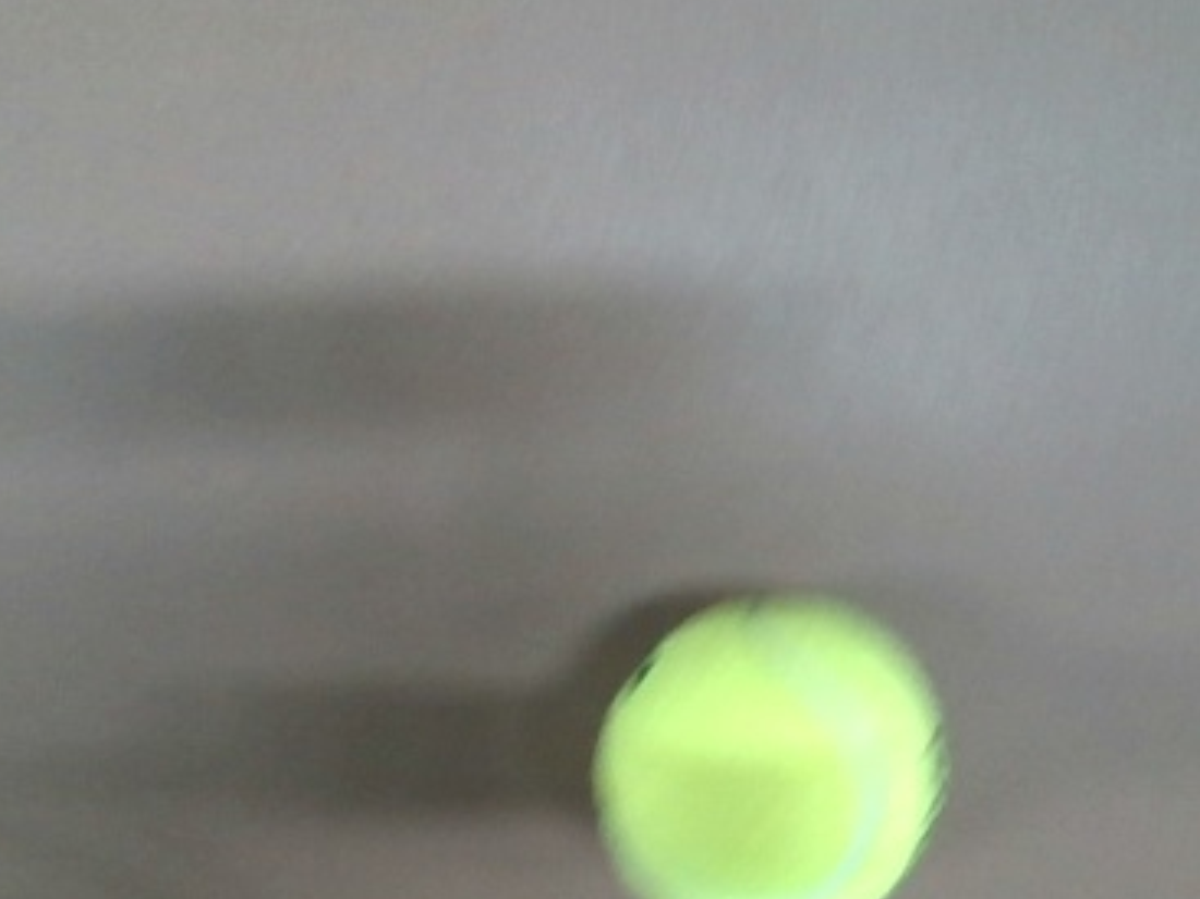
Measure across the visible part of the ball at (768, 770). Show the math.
Real size ≈ 6.4 cm
Opposite edges: (651, 653), (891, 893)
Size in pixels = √((891 - 651)² + (893 - 653)²) = 339 px
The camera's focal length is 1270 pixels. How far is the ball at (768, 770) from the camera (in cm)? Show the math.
Distance = focal length × real size / size in pixels = 1270 × 6.4 / 339 = 24.0 cm
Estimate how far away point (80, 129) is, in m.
0.27
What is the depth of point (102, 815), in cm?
29.9
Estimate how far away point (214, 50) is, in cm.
26.6
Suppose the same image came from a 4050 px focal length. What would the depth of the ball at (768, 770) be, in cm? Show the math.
Distance = focal length × real size / size in pixels = 4050 × 6.4 / 339 = 76.5 cm
